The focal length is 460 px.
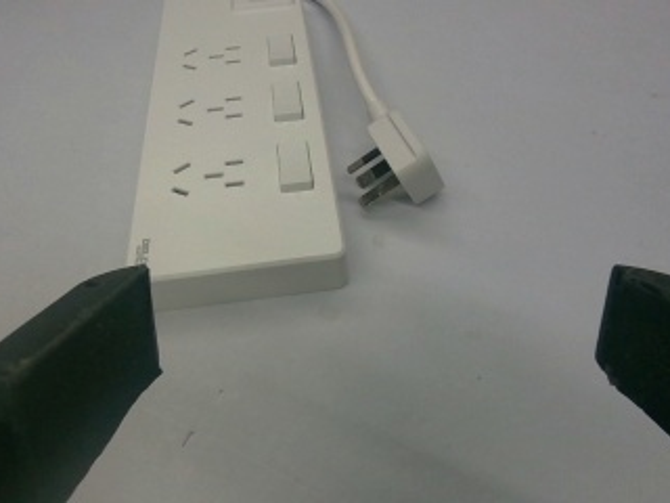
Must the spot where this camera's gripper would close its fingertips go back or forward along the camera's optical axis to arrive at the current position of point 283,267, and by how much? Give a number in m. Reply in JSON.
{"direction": "forward", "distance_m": 0.064}

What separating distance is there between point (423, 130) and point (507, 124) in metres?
0.046

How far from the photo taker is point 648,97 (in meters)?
0.257

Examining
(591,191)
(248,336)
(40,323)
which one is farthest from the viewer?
(591,191)

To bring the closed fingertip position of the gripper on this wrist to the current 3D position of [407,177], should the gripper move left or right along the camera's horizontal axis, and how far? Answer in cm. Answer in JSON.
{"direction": "right", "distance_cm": 2.3}

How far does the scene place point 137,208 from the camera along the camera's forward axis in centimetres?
19.0

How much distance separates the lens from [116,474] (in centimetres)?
15.6

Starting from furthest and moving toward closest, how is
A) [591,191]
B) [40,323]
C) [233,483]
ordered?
[591,191] > [233,483] > [40,323]

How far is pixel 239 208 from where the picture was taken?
0.188 metres

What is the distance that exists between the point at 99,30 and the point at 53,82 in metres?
0.058

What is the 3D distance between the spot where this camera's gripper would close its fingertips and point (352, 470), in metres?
0.081

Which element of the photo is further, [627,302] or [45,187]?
[45,187]

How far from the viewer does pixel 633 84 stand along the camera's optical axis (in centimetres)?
26.3

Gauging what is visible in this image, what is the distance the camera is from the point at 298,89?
228 mm

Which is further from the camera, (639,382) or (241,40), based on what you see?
(241,40)

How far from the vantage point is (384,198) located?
0.725 ft

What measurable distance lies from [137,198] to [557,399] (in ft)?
0.608

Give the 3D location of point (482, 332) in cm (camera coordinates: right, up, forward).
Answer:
(5.9, -3.2, 18.2)

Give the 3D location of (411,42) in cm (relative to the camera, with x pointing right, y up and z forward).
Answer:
(4.9, 13.3, 29.0)

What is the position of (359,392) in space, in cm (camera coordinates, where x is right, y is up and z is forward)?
(0.9, -5.3, 17.0)

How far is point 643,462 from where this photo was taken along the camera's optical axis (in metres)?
0.155

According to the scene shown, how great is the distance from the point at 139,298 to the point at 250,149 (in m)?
0.136

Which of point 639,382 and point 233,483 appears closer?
point 639,382

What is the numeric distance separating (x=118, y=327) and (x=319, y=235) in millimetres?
110

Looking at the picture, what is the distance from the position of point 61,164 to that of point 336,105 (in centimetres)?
15.1

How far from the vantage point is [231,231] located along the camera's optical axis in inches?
7.18

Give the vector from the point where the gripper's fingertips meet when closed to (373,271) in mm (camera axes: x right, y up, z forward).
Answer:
(9, -2, 87)
